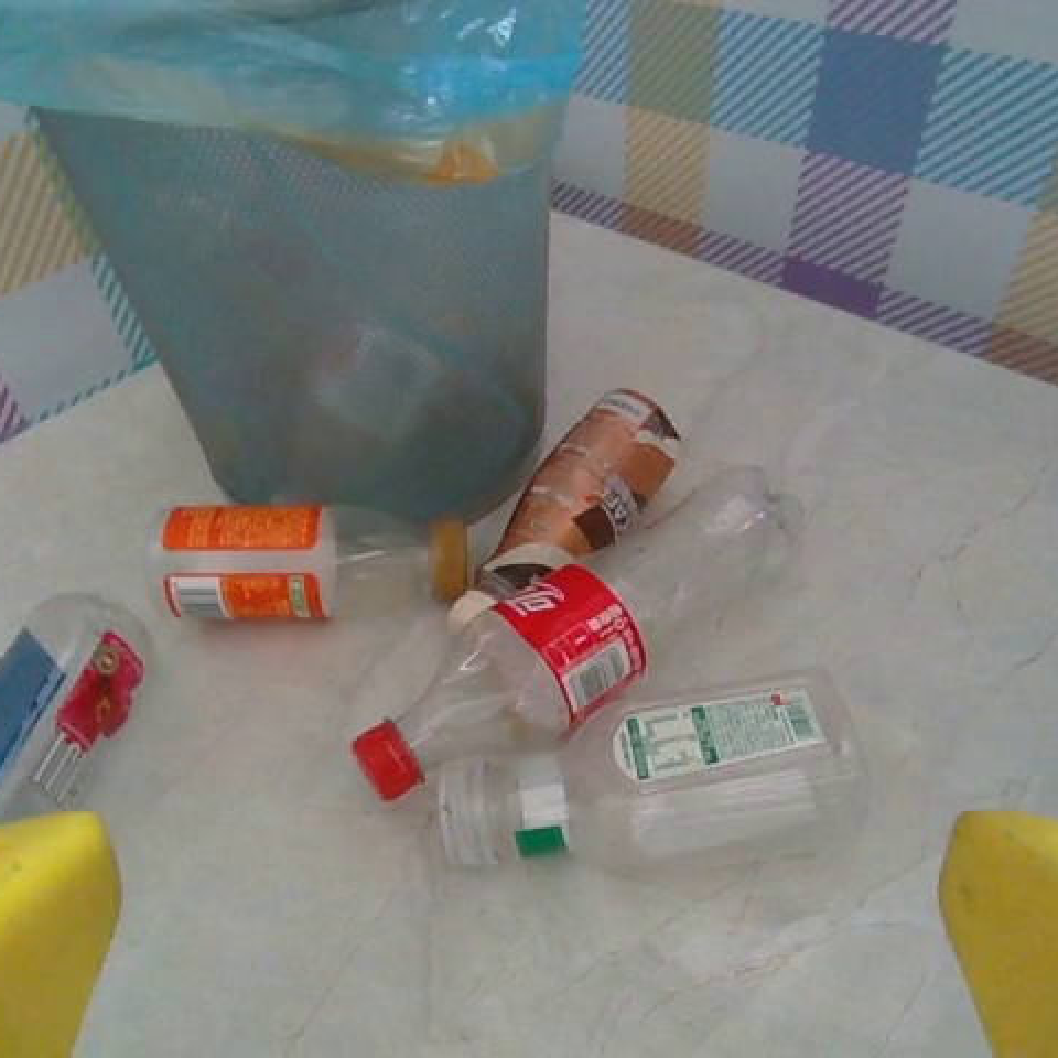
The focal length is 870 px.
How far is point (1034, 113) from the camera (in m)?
0.56
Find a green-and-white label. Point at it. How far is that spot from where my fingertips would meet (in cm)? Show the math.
Where the fingertips would meet: pixel (528, 859), depth ≈ 9.3 cm
Green-and-white label: pixel (677, 739), depth ≈ 32.9 cm
Forward = object depth - fingertip depth = 32.9 - 9.3 = 23.6 cm
Right of the fingertips ≈ 5.9 cm
Down from the fingertips ≈ 4.4 cm
Total distance = sqrt(forward^2 + right^2 + down^2) = sqrt(23.6^2 + 5.9^2 + 4.4^2) = 24.7 cm
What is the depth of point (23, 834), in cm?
8.3
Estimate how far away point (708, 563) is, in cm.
41.4
